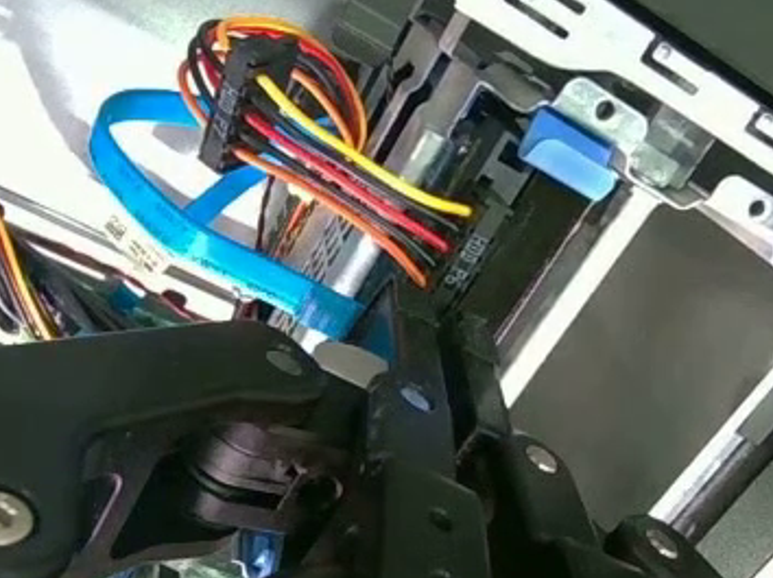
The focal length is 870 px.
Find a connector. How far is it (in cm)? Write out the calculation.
Pixel: (256, 57)
Edges: (226, 171), (268, 38)
Apparent size = √((268 − 226)² + (171 − 38)²) = 139 px
True size ≈ 2.5 cm
Depth = focal length × true size / apparent size = 870 × 2.5 / 139 = 15.6 cm
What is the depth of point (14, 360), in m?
0.088
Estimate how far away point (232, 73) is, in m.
0.150
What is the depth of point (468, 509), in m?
0.098
